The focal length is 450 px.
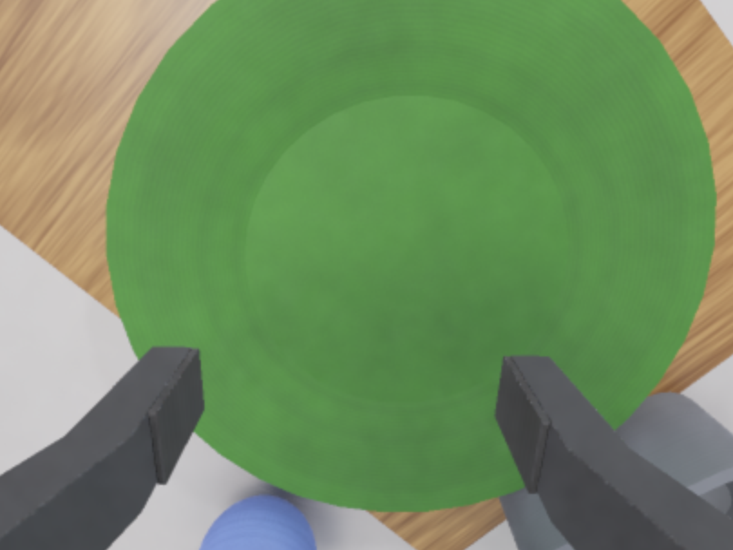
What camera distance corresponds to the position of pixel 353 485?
0.730ft

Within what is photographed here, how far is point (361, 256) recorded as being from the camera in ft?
0.641

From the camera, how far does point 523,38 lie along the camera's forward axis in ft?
0.525

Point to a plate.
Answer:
(409,210)

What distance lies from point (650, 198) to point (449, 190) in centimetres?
7.9

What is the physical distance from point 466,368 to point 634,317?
0.076m

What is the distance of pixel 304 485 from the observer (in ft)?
0.722

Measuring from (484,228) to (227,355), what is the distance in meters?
0.127

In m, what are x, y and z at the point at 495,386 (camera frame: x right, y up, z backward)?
(0.061, -0.053, -0.218)

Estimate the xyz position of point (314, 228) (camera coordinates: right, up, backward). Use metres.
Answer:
(-0.022, 0.020, -0.191)

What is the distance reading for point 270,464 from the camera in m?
0.216

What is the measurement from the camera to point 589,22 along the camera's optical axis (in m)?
0.155

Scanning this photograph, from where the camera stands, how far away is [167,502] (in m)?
0.245

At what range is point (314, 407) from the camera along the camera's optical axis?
0.217 m
